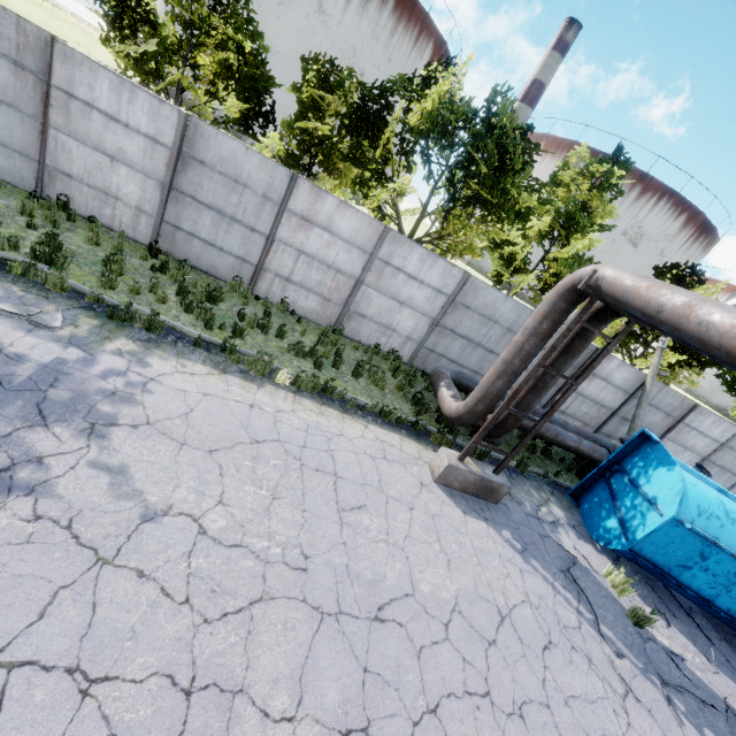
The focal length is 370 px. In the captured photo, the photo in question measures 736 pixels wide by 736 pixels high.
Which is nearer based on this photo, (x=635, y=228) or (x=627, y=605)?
(x=627, y=605)

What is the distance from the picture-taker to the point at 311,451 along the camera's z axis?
691 centimetres

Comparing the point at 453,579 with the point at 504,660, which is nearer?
the point at 504,660

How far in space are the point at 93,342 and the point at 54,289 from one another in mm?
1653

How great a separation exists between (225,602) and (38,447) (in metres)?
2.98

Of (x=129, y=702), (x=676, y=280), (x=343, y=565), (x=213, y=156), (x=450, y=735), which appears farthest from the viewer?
(x=676, y=280)

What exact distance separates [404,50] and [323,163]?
67.9 meters

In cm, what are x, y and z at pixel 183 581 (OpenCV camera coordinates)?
(-206, 238, 411)

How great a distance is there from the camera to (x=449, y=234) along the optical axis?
14.1 m

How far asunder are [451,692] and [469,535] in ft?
9.50

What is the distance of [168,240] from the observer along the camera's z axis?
10.6 meters

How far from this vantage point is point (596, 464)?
11992mm

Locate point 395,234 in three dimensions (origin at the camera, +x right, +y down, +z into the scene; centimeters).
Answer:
(80, -398, 1092)

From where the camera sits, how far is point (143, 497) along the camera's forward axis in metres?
4.65

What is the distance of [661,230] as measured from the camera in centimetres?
7288

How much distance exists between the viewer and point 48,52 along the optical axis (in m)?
8.47

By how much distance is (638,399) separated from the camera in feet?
45.3

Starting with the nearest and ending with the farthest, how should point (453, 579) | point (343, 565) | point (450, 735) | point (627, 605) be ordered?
point (450, 735)
point (343, 565)
point (453, 579)
point (627, 605)

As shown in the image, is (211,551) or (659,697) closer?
(211,551)

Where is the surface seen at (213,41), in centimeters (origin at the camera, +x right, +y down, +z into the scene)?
(-599, -1262, 1424)

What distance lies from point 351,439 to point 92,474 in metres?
4.48

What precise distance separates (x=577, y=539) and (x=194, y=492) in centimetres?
888

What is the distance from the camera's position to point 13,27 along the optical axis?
8227 mm
